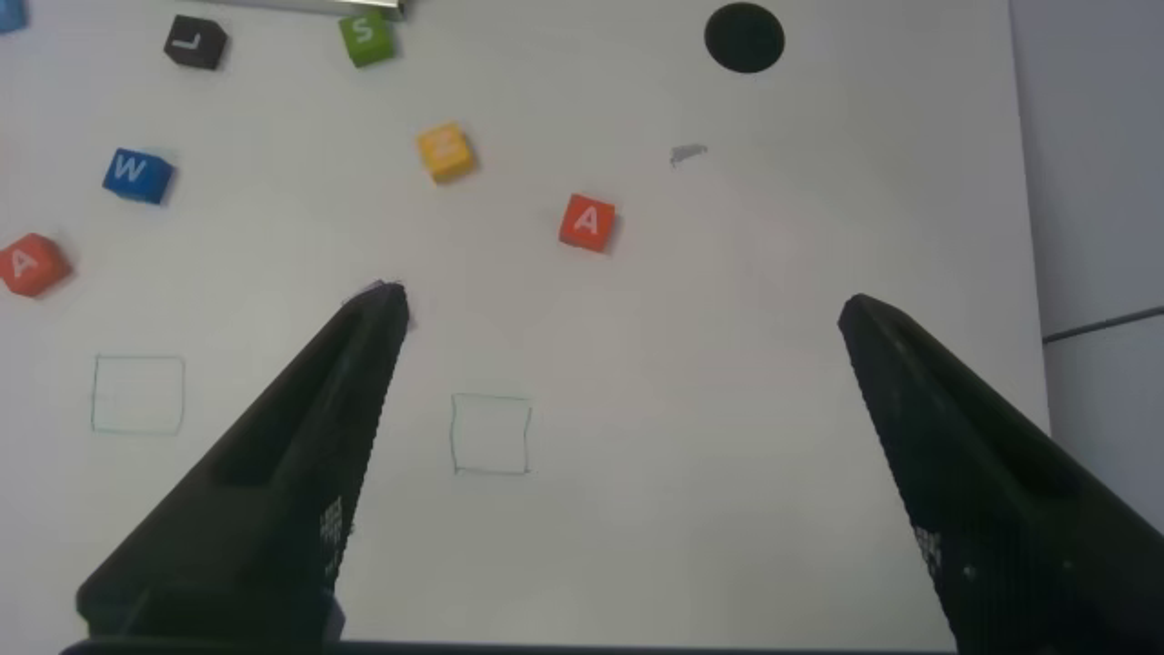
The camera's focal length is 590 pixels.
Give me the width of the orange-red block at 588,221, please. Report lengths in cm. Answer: 3.4
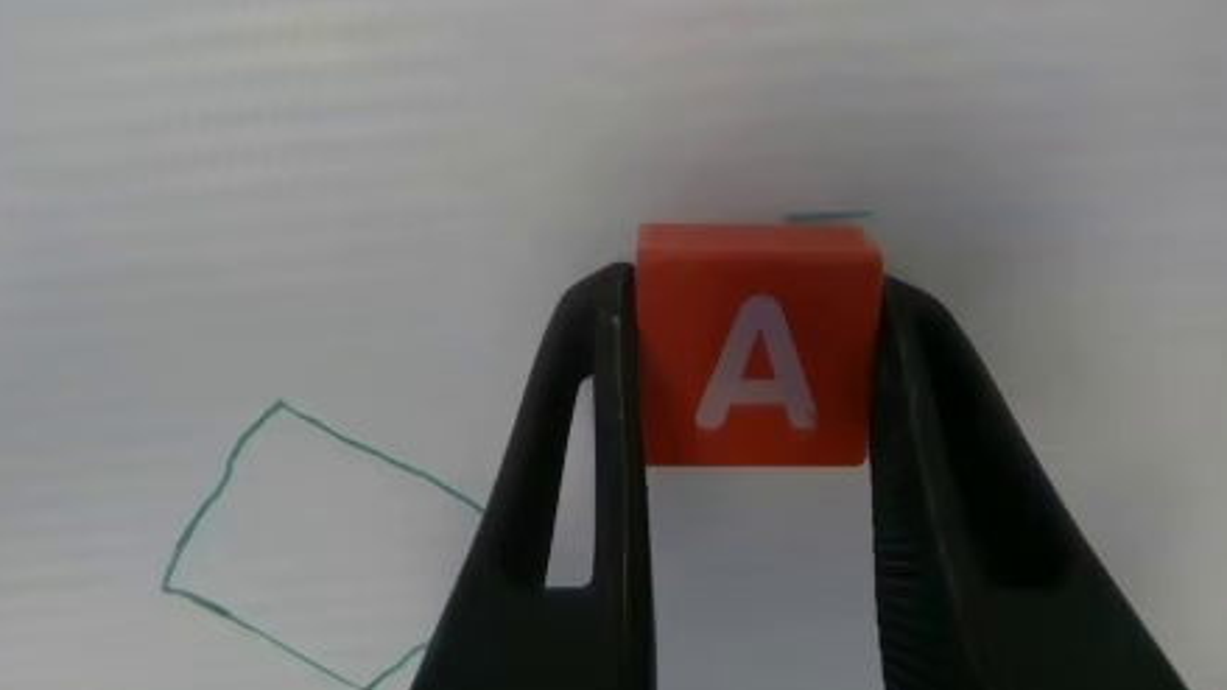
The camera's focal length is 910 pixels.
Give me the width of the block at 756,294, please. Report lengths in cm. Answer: 2.8
